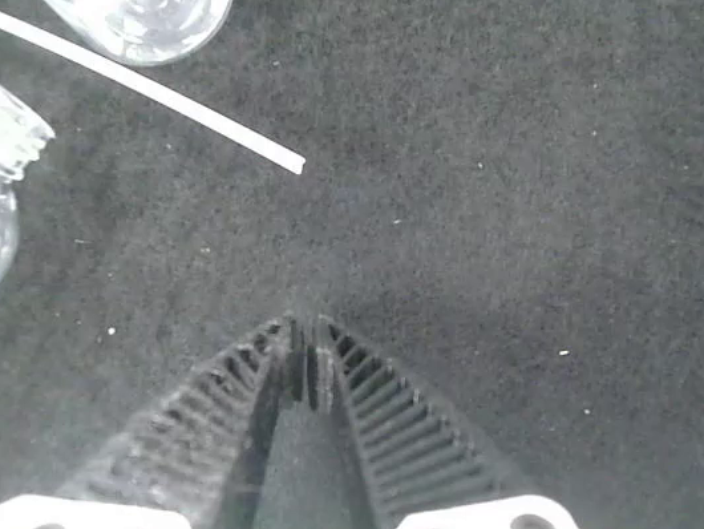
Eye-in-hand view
Give me the range from the camera to the spray tube @ x=158, y=92. Round it. -> 0.14 meters
What's the camera's distance to the spot at pixel x=561, y=110? Round it. -> 0.14 meters
is the spot at pixel x=452, y=154 further away than 0.3 meters from cam -> No
Is the spot at pixel x=675, y=432 out past 0.063 meters from the camera? -> Yes
